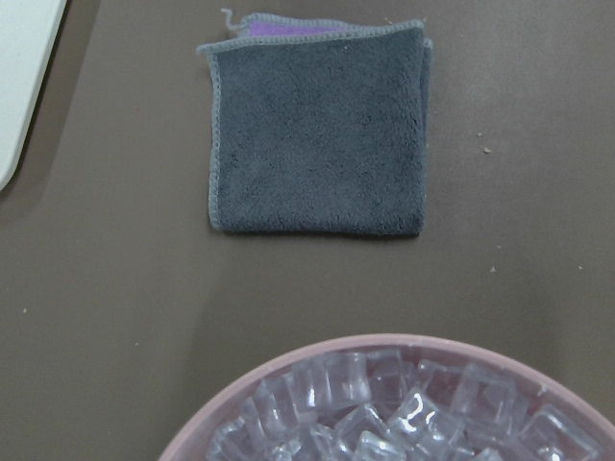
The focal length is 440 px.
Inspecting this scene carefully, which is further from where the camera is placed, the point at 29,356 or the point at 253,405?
the point at 29,356

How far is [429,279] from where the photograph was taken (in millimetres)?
252

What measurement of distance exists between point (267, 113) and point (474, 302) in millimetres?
161

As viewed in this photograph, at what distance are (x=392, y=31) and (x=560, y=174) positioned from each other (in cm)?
12.7

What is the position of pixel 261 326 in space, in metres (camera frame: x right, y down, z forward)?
(-0.027, 0.057, 0.259)

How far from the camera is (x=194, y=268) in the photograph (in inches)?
10.49

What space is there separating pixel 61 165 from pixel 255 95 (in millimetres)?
132

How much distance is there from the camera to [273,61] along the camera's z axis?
26.6 centimetres

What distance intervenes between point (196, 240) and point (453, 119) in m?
0.169

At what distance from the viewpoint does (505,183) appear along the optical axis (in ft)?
0.835

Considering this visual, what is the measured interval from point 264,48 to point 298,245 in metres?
0.120

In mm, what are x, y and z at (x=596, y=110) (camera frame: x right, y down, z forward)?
(165, -68, 254)

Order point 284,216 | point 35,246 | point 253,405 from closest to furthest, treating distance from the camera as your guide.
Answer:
point 253,405
point 284,216
point 35,246

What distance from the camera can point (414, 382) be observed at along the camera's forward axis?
189 millimetres

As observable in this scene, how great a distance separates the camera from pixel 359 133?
0.255 meters

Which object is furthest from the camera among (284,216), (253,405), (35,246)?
(35,246)

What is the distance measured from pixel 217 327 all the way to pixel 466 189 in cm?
16.6

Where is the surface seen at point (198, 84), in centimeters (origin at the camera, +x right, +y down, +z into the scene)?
(-6.9, -9.1, 27.9)

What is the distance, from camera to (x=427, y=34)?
0.268m

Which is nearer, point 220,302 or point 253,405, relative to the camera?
point 253,405

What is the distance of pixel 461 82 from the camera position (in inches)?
10.37

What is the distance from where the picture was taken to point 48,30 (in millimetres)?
291

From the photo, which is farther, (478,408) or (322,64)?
(322,64)
